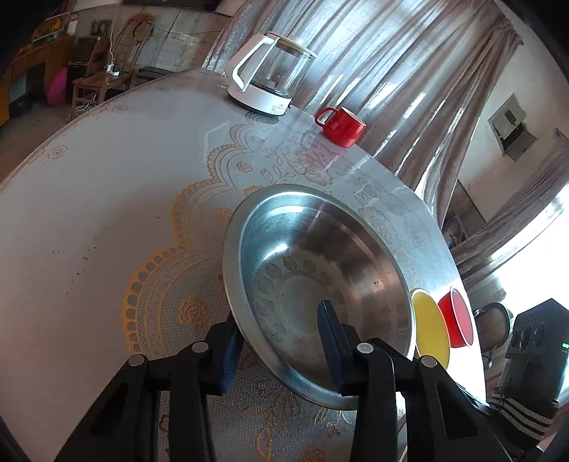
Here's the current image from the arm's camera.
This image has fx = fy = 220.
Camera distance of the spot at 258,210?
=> 14.1 centimetres.
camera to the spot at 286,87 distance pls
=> 35.2 centimetres.
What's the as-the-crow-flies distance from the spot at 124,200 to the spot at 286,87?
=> 37.7 centimetres.
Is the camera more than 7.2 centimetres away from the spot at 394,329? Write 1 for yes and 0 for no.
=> 1
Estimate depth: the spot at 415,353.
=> 16.3 centimetres.
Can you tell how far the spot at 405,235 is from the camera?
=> 41.0 centimetres.
